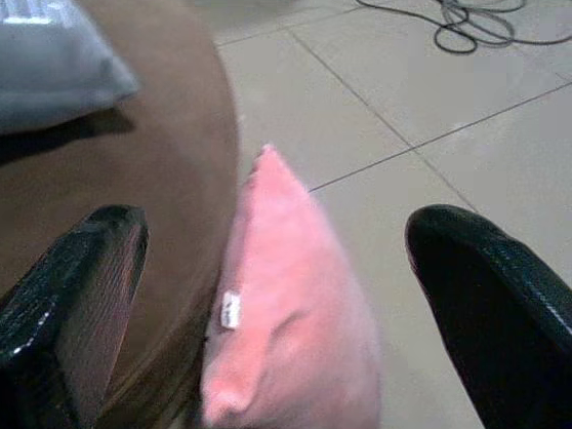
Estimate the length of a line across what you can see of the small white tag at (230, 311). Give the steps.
Real span ≈ 3.1 cm
Edges: (229, 329), (232, 293)
Span in pixels = √((232 - 229)² + (329 - 293)²) = 36 px
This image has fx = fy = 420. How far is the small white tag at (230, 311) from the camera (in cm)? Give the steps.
Depth = focal length × real span / span in pixels = 420 × 3.1 / 36 = 36.2 cm
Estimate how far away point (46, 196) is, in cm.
35.7
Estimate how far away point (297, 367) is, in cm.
37.2
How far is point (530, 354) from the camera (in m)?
0.064
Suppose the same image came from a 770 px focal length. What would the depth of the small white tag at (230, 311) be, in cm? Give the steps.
Depth = focal length × real span / span in pixels = 770 × 3.1 / 36 = 66.3 cm
